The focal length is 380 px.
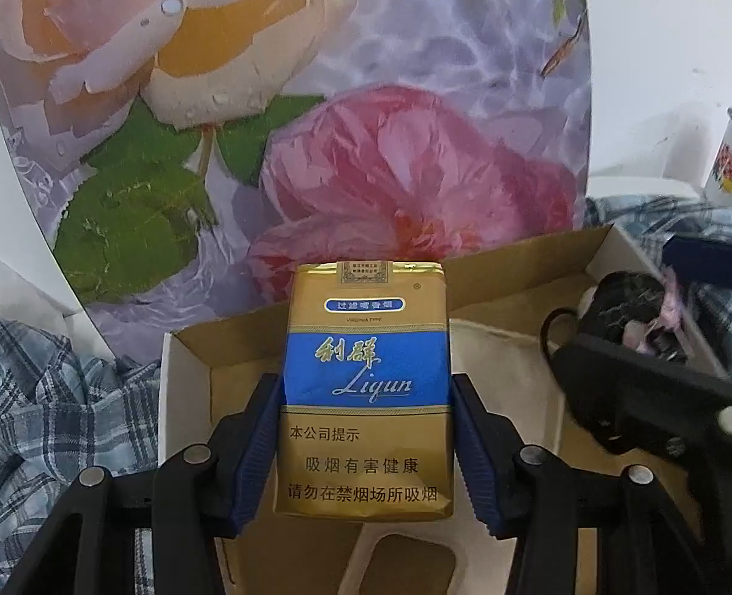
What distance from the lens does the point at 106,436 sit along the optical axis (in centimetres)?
15.0

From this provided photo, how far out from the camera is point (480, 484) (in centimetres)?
8.0

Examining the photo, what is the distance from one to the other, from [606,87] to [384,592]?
35.3 centimetres

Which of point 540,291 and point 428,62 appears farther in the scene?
point 540,291

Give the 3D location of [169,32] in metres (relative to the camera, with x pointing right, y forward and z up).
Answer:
(-0.078, 0.106, 0.104)

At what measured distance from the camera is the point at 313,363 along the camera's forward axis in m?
0.12

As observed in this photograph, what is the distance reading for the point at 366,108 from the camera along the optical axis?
0.14 m

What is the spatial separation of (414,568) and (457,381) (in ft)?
0.28

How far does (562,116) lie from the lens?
0.503ft

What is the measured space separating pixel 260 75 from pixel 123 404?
170mm

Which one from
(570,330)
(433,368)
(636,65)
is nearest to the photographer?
(433,368)

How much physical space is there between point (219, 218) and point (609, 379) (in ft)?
0.52

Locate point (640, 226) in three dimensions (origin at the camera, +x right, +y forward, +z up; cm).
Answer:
(18.5, 20.2, 4.6)

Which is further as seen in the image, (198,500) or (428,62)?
(428,62)

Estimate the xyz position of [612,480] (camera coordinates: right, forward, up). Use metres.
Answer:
(0.057, 0.066, -0.043)

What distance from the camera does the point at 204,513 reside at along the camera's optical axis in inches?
2.45

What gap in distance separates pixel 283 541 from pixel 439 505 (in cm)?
8.5

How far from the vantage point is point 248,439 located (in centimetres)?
8.3

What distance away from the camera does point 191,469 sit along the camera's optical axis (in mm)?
69

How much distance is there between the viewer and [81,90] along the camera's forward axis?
0.359 feet

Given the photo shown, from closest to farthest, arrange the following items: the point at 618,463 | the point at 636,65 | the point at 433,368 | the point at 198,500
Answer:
the point at 198,500, the point at 433,368, the point at 618,463, the point at 636,65

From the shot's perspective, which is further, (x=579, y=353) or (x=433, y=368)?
(x=433, y=368)

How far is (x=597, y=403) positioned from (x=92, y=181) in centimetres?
20.6
